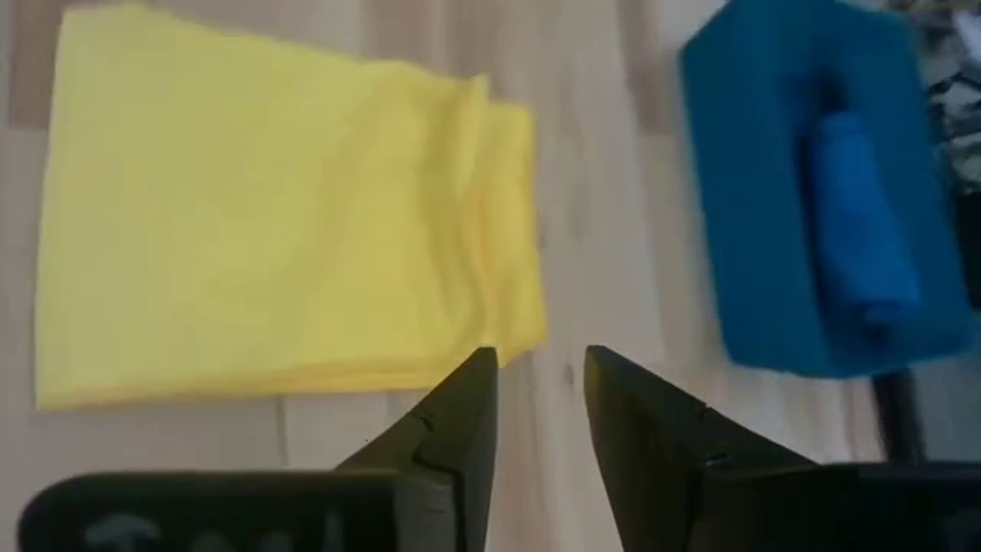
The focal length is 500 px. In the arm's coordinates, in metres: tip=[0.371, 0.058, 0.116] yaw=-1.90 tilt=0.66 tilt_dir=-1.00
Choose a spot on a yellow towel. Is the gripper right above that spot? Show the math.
Yellow towel: pixel (287, 227)
Where the gripper would land: (386, 355)
Error right in the picture ≈ -0.046 m
Error up in the picture ≈ 0.055 m
Picture right, in the arm's axes = (cos(yaw), sin(yaw)) = (cos(-1.90), sin(-1.90)) = (-0.323, -0.946)
Picture up, in the arm's axes = (-sin(yaw), cos(yaw)) = (0.946, -0.323)
Move = error right × picture right + error up × picture up = -0.046 × (-0.323, -0.946) + 0.055 × (0.946, -0.323) = (0.067, 0.026) m
Target = tip + move = (0.371, 0.058) + (0.067, 0.026) = (0.438, 0.084) m
Length of the move = √(0.067² + 0.026²) = 0.072 m
Lined up (within 0.02 m)? 0.072 ≥ 0.02, so no
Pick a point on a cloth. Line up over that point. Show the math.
Cloth: pixel (863, 252)
Where the gripper would land: (386, 355)
Error right in the picture ≈ 0.327 m
Error up in the picture ≈ 0.073 m
Picture right, in the arm's axes = (cos(yaw), sin(yaw)) = (cos(-1.90), sin(-1.90)) = (-0.323, -0.946)
Picture up, in the arm's axes = (-sin(yaw), cos(yaw)) = (0.946, -0.323)
Move = error right × picture right + error up × picture up = 0.327 × (-0.323, -0.946) + 0.073 × (0.946, -0.323) = (-0.037, -0.333) m
Target = tip + move = (0.371, 0.058) + (-0.037, -0.333) = (0.334, -0.275) m
Length of the move = √((-0.037)² + (-0.333)²) = 0.335 m
Lined up to begin with (within 0.02 m)? 0.335 ≥ 0.02, so no
